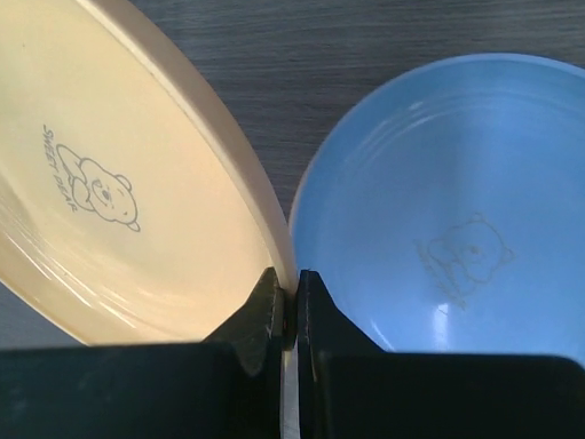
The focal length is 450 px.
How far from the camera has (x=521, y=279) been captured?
0.224 metres

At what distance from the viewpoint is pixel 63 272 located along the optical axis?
0.718 ft

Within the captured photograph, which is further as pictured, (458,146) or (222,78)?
(222,78)

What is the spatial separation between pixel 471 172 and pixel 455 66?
0.182 feet

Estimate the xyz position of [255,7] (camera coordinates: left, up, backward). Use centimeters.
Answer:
(2.6, 15.3, -32.4)

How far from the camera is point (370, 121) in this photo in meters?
0.245

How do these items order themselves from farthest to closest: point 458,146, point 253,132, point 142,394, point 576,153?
point 253,132 → point 458,146 → point 576,153 → point 142,394

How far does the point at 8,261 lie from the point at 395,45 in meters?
0.243

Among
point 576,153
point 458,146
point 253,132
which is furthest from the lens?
point 253,132

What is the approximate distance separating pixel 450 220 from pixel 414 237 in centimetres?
2.2

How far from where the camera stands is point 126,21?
91 mm

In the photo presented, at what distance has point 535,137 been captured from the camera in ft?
0.701

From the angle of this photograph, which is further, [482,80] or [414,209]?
[414,209]

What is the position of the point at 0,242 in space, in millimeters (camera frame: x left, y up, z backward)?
(141, -11, -218)

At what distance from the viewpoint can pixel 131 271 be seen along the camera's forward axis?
19.7 centimetres

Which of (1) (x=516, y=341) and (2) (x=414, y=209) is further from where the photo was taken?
(2) (x=414, y=209)

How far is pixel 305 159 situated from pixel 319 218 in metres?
0.053

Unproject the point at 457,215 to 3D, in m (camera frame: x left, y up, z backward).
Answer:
(-0.089, 0.002, -0.239)

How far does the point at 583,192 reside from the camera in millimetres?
205

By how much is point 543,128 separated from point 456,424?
218mm

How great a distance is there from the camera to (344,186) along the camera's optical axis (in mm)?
266

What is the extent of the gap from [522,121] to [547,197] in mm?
39

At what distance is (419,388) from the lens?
3.3 cm
